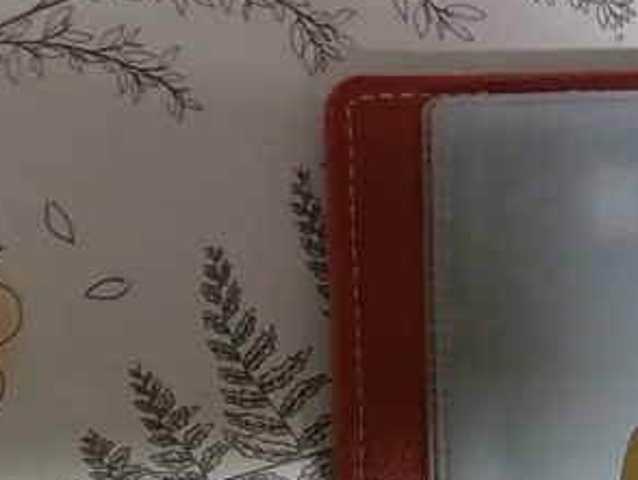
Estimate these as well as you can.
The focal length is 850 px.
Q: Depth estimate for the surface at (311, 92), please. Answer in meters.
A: 0.130 m
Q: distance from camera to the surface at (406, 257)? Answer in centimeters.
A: 12.7 cm
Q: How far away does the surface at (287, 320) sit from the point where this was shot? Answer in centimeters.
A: 13.2 cm
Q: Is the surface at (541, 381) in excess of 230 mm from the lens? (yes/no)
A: no
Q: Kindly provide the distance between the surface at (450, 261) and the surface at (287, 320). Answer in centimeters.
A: 2.6 cm
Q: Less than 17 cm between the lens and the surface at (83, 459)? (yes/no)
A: yes
